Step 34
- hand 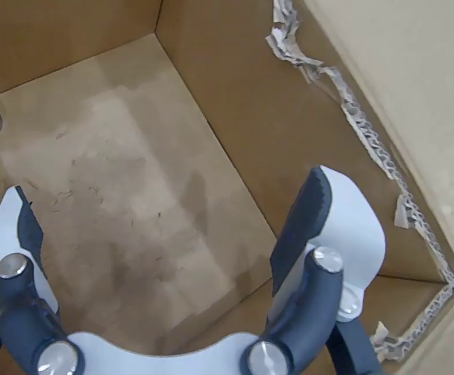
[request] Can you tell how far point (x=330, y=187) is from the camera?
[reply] 9.4 centimetres
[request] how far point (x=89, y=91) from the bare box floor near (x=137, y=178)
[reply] 10.2 centimetres
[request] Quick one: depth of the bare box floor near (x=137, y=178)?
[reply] 26.6 centimetres
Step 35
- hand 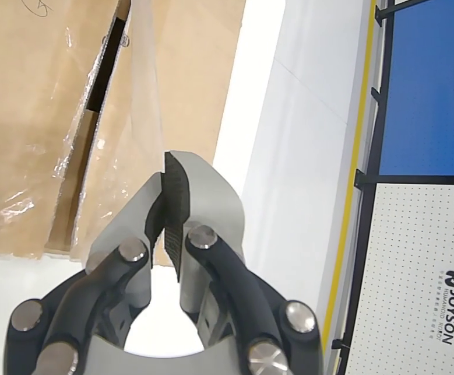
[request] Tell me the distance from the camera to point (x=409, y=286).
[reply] 195.1 centimetres
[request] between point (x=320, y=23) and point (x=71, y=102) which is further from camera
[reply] point (x=320, y=23)
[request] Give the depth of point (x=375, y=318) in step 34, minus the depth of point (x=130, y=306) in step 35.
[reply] 11.2 centimetres
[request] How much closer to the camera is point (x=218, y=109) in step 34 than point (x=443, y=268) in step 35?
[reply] 159.2 centimetres
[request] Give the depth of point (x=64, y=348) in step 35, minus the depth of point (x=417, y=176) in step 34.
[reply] -12.3 centimetres
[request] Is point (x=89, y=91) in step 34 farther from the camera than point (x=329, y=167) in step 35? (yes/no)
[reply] no
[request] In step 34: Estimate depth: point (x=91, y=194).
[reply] 24.7 centimetres
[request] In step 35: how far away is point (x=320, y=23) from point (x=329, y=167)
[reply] 94.3 centimetres
